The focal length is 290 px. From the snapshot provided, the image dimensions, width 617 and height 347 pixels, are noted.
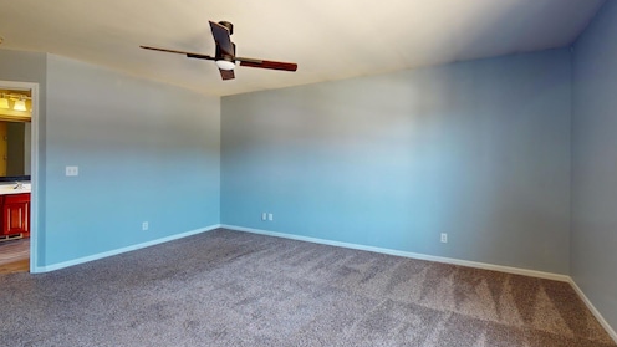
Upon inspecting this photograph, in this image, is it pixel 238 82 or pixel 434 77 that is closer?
pixel 434 77

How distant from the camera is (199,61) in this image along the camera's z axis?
380 centimetres

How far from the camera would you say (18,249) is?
473 centimetres

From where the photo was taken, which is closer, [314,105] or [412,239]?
[412,239]

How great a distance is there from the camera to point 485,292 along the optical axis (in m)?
2.65

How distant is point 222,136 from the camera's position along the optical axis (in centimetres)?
581

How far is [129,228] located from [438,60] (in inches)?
190

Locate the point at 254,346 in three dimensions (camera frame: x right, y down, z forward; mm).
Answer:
(-358, 1195, 1990)

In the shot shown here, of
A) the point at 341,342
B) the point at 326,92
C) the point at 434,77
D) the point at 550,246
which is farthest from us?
the point at 326,92

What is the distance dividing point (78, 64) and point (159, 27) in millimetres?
1746

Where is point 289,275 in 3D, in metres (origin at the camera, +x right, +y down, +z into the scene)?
(-0.20, 1.17, 3.30)

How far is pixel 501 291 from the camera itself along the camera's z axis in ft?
8.75

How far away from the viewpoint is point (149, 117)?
4710mm

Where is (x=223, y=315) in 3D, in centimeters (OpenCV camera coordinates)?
(-69, 119, 244)

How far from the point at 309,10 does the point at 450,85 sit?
2085mm

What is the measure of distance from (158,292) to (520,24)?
424cm

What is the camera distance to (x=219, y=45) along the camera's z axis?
2530mm

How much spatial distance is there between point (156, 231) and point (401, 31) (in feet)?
14.8

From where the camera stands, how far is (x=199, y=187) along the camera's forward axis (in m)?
5.51

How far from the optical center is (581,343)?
178 cm

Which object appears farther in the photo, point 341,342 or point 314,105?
point 314,105

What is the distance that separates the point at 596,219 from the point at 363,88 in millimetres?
3037

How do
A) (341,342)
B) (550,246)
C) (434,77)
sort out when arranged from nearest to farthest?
(341,342), (550,246), (434,77)
